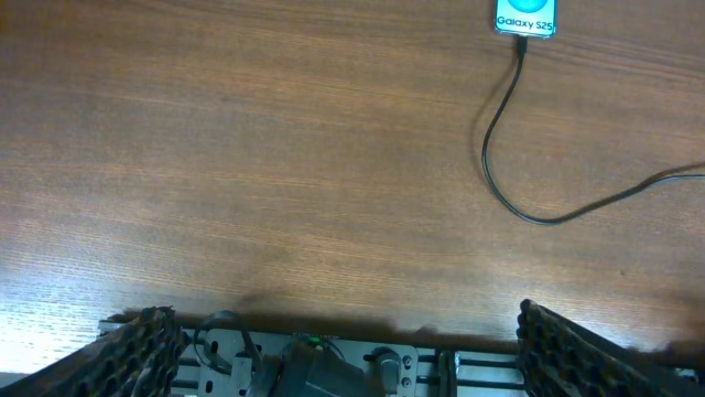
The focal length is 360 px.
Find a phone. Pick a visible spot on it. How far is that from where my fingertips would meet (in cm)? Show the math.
Where the fingertips would meet: at (349, 326), depth ~ 9.5 cm
Phone: at (524, 18), depth ~ 40.2 cm
Ahead = object depth - fingertip depth = 40.2 - 9.5 = 30.7 cm
Right of the fingertips ~ 19.5 cm
Down from the fingertips ~ -23.9 cm
Distance = sqrt(ahead**2 + right**2 + down**2) = sqrt(30.7**2 + 19.5**2 + (-23.9)**2) = 43.5 cm
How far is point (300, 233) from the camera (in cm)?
36.8
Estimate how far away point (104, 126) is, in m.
0.363
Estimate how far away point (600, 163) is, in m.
0.402
